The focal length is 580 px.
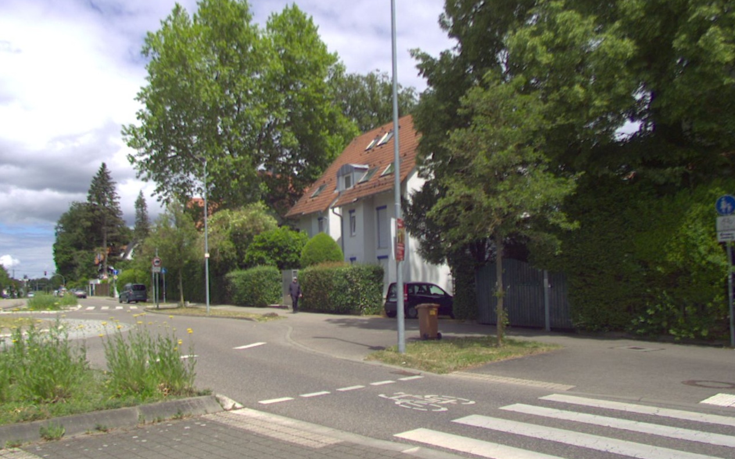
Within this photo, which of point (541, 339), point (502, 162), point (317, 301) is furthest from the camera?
point (317, 301)

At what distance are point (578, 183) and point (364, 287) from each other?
11.3 m

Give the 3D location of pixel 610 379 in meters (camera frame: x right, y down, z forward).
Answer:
(3.60, 2.20, 9.07)

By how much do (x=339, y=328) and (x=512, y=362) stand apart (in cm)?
930

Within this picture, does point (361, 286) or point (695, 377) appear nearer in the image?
point (695, 377)

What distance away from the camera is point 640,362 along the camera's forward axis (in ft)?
36.1

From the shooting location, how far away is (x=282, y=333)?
1817 centimetres

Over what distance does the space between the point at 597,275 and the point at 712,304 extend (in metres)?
2.68

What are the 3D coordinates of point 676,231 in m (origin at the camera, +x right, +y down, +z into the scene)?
(6.99, 0.09, 14.26)

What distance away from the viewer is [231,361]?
10761mm

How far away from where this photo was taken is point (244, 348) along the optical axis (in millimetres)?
13368

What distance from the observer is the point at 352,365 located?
34.8 ft

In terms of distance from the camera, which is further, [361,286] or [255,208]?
[255,208]

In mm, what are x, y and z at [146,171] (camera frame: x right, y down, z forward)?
(-17520, -4553, 44546)

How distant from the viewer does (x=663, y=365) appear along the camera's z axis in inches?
413

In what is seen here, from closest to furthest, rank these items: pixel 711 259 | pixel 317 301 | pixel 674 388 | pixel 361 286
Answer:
pixel 674 388 → pixel 711 259 → pixel 361 286 → pixel 317 301

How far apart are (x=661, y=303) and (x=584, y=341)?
1928 mm

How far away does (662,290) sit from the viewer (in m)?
14.5

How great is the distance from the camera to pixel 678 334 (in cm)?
1437

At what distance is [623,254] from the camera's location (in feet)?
49.6

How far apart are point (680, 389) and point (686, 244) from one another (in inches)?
265

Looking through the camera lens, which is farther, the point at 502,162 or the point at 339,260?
the point at 339,260

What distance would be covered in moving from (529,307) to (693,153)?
225 inches
